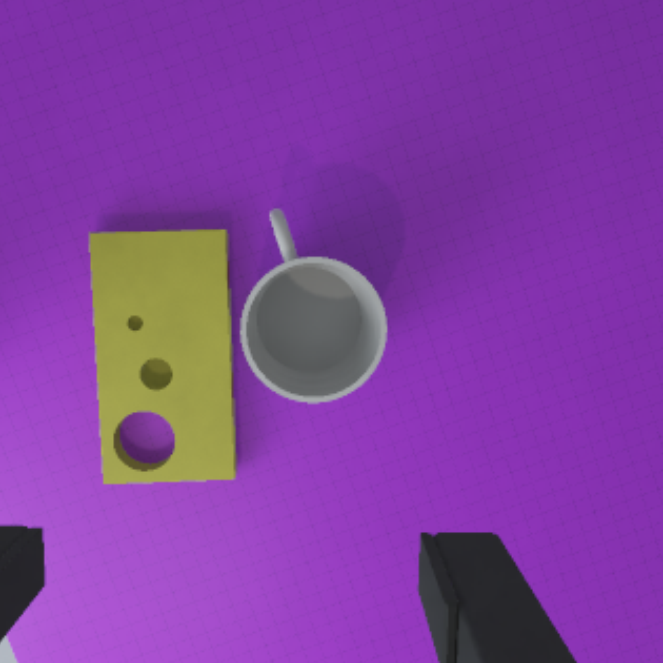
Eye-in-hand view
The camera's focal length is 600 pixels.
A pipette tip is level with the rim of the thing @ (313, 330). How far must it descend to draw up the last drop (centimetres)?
7.6 centimeters
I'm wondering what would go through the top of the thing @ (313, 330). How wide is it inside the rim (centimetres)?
8.9 centimeters
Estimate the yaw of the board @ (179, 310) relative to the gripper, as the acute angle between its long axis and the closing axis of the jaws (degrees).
88 degrees
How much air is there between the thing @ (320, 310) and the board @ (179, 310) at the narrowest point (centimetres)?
1.5 centimeters
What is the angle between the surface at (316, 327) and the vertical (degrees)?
90 degrees
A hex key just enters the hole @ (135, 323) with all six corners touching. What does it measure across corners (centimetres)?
1.2 centimeters
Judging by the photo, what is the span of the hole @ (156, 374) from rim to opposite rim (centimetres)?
2.4 centimeters
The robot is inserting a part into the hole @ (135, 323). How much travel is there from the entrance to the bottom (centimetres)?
0.7 centimeters
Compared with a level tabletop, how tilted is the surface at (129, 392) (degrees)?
0 degrees
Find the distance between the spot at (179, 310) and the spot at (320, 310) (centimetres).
10.8 centimeters
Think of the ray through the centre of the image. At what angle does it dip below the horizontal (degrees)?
82 degrees
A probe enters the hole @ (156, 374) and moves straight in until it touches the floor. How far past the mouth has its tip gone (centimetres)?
1.4 centimeters
